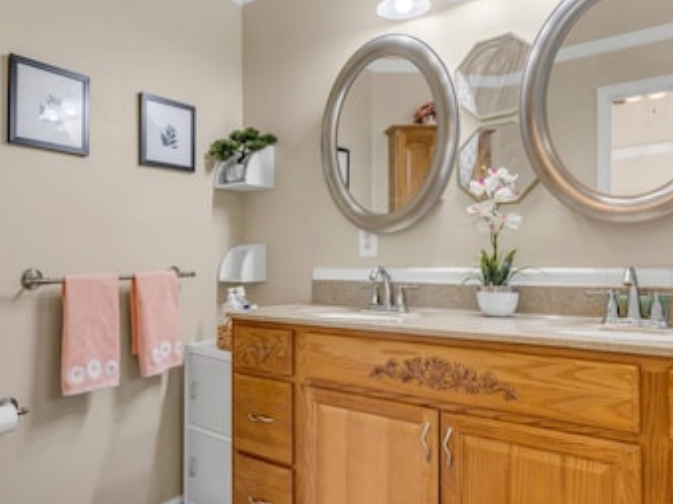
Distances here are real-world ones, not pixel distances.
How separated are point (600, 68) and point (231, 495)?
6.84ft

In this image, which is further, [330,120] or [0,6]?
[330,120]

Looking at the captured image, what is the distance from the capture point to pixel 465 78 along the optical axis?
2.08 meters

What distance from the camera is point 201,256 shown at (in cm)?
242

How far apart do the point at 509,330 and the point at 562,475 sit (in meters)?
0.37

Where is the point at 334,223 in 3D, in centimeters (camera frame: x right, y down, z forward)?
(-3, -13, 238)

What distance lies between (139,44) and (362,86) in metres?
0.99

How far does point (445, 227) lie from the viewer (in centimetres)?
212

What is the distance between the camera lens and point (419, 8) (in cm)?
210

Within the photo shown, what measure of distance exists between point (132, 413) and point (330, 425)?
95cm

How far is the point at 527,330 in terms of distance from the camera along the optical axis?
1.47 m

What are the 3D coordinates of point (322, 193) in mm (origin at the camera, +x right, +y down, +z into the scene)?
(-82, -273, 2409)

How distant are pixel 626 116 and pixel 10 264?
212cm

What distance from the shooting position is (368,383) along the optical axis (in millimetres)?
1624

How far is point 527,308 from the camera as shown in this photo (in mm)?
1934

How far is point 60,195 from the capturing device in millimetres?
1815

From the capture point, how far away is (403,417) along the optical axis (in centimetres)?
157

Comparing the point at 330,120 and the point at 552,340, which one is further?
the point at 330,120

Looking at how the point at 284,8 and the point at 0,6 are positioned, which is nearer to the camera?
the point at 0,6

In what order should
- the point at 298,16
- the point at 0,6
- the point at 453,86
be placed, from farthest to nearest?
the point at 298,16 > the point at 453,86 > the point at 0,6

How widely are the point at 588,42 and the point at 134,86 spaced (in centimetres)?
171

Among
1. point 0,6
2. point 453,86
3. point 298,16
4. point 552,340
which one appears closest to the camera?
point 552,340

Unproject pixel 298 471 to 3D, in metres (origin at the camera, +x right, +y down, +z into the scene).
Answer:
(-0.14, 0.75, 1.75)
